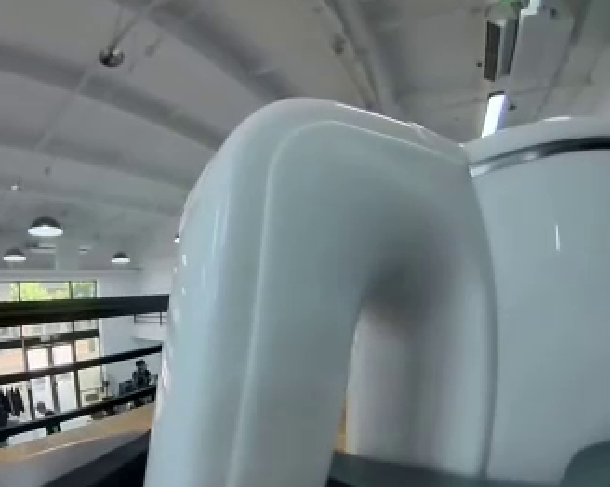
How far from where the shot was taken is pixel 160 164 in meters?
4.910

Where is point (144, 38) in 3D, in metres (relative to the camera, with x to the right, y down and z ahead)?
(-1.416, -2.197, 2.290)

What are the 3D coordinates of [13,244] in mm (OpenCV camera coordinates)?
(-6116, -229, 3942)

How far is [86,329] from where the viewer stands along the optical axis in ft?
16.917

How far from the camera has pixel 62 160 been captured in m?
3.439

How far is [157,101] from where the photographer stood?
3368 millimetres

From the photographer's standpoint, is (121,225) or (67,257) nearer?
(67,257)

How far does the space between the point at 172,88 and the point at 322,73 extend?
192.6cm

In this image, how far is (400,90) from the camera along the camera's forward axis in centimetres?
387.0

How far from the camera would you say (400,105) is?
4222 mm

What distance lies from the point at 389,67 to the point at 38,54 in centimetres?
398.2

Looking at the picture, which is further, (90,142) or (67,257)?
(67,257)

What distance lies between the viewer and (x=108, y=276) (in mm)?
5243

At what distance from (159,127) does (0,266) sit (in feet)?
15.639

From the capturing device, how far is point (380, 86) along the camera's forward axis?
3.606 m

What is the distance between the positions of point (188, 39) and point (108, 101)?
4.618ft

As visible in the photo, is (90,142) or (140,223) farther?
(140,223)

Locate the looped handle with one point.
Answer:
[291,368]
